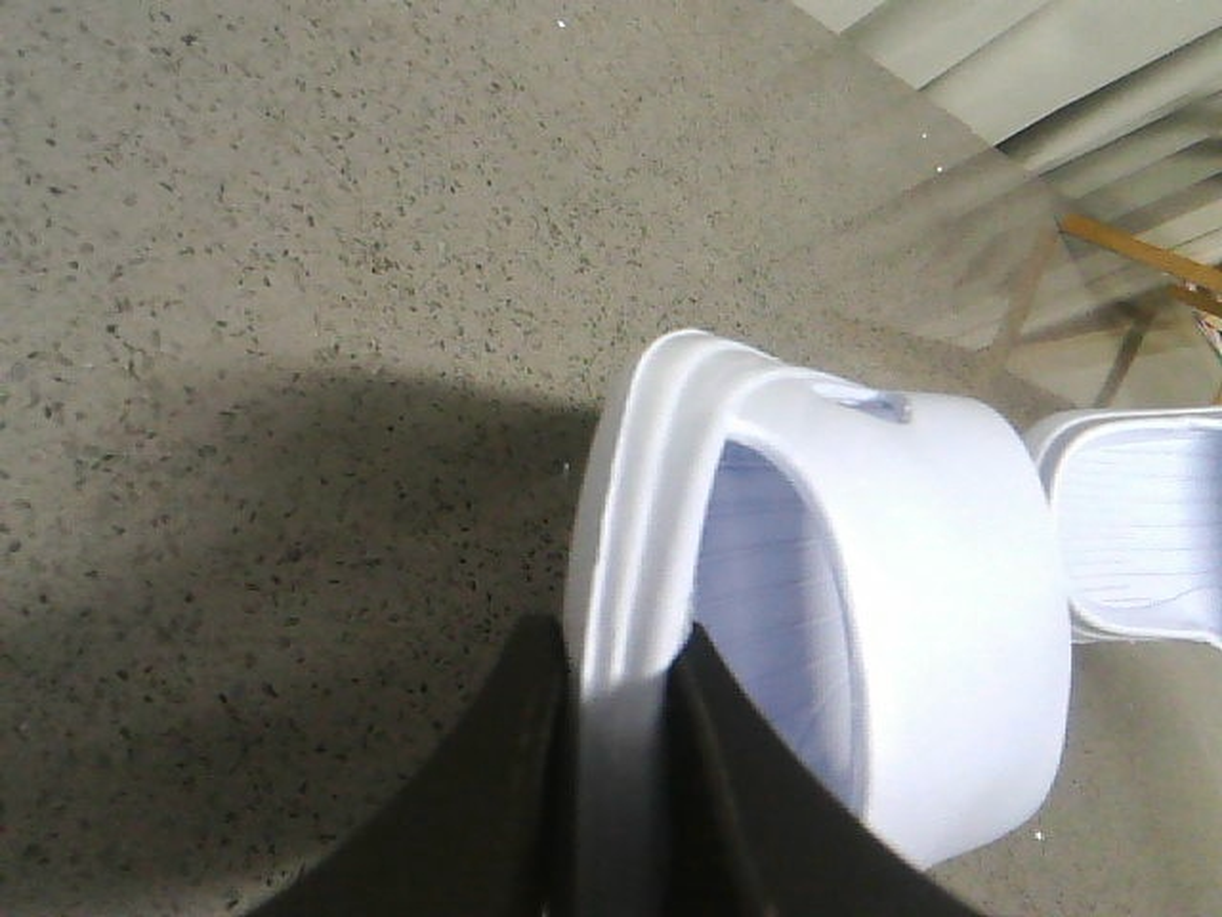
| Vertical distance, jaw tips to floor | 4.3 inches |
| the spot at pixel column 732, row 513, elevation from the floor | 4.0 inches |
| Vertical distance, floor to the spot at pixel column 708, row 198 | 0.0 inches |
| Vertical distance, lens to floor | 7.5 inches |
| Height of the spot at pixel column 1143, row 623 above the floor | 4.7 inches |
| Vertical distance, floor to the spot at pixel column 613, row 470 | 4.7 inches |
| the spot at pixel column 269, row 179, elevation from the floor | 0.0 inches |
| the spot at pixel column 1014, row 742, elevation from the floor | 5.0 inches |
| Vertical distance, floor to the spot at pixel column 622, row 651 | 4.9 inches |
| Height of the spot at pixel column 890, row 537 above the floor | 5.1 inches |
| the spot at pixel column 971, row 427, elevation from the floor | 5.3 inches |
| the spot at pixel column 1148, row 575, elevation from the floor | 4.9 inches |
